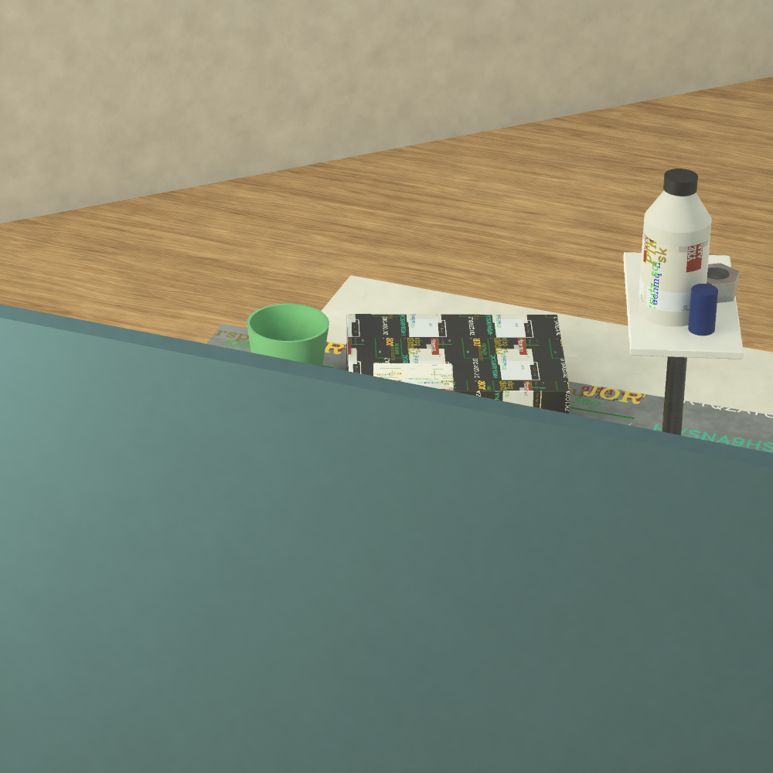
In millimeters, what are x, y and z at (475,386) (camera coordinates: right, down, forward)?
(88, 0, 2833)

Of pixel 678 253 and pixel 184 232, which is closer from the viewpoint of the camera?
pixel 678 253

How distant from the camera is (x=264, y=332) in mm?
2903

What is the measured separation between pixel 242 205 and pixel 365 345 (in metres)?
2.499

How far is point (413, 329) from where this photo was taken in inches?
115.52

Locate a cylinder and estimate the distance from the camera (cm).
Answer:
(703, 309), 255.7 cm

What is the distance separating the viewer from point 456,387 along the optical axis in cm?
283.1

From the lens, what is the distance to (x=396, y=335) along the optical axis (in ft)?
9.586

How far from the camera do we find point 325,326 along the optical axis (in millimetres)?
2877

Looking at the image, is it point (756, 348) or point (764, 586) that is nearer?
point (764, 586)

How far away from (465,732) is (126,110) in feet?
10.567

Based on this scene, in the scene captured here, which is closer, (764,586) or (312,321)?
(764,586)

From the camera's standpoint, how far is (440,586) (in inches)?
85.11

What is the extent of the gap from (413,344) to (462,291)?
2181mm

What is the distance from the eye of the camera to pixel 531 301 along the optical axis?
505.3 centimetres

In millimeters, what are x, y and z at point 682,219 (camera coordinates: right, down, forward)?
(262, -148, 2539)

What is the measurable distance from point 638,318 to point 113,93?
9.214ft

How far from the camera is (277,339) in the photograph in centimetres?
291.4
